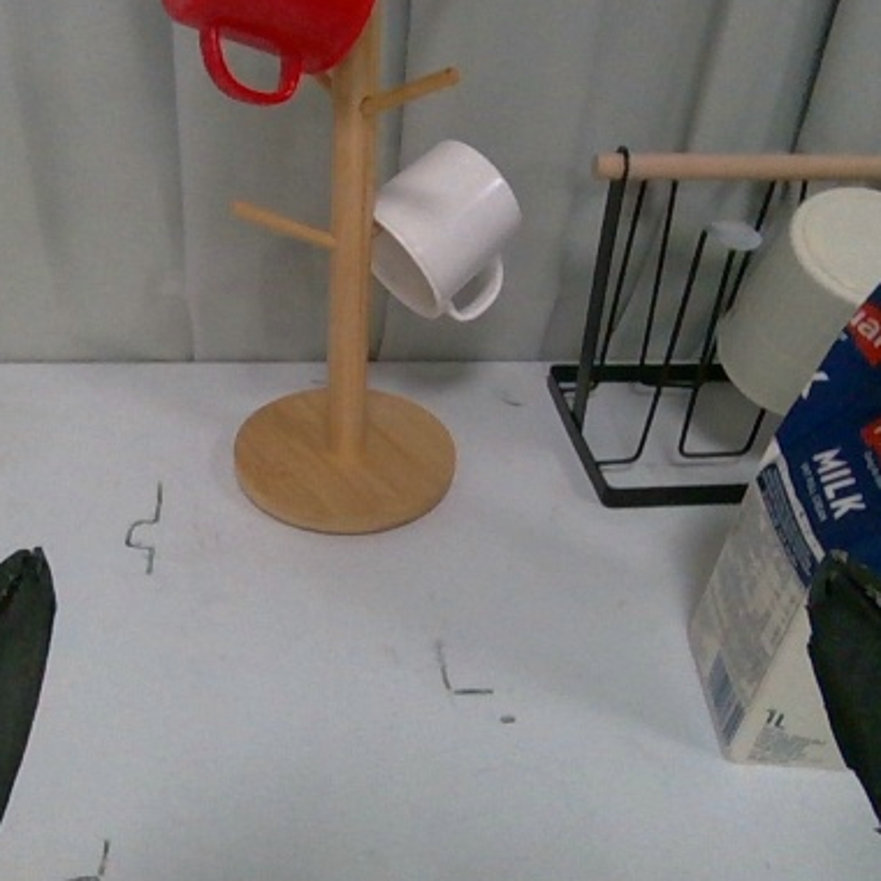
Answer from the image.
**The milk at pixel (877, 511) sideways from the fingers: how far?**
right: 0.176 metres

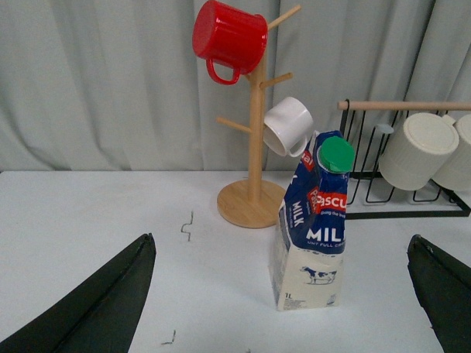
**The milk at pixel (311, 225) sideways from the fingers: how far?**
right: 0.051 metres

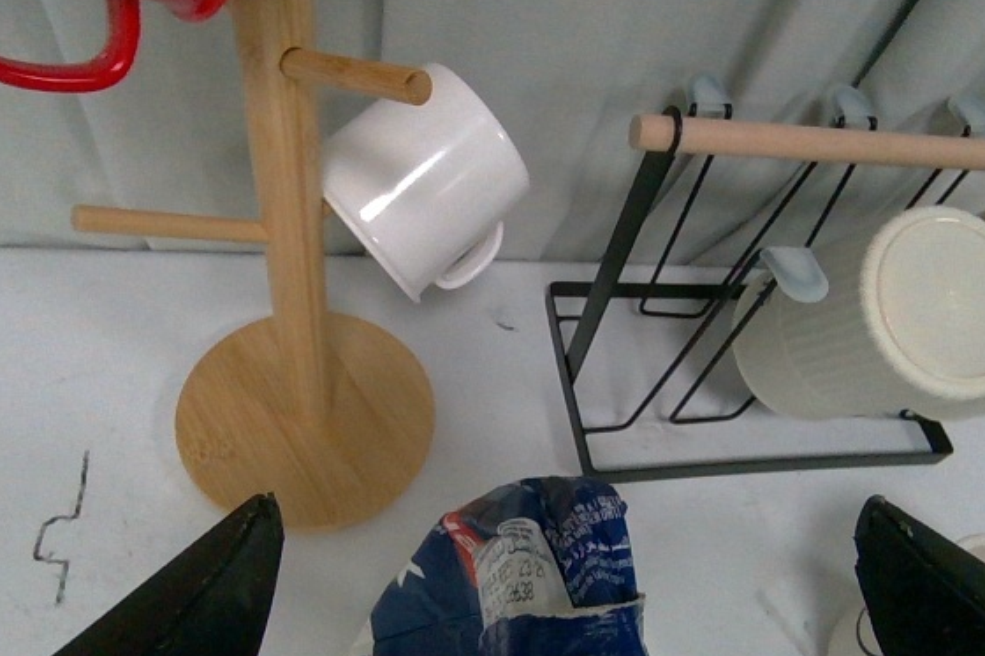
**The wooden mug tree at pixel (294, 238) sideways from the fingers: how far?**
left: 0.077 metres

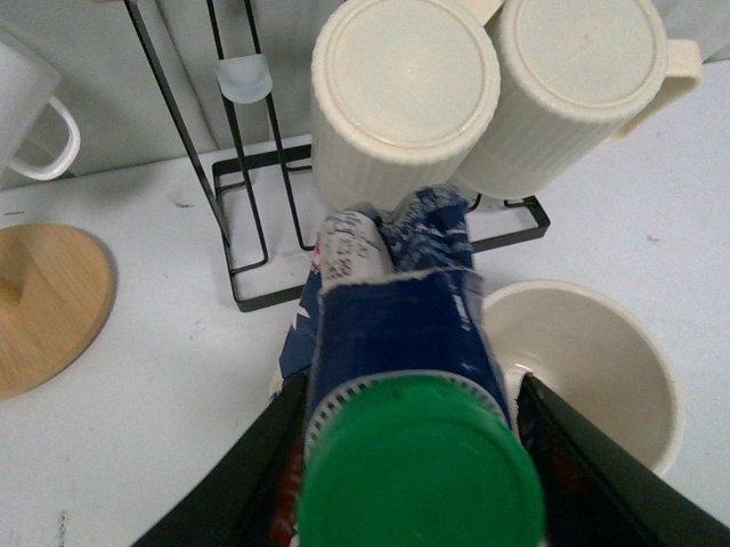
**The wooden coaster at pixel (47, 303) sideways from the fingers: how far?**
left: 0.209 metres

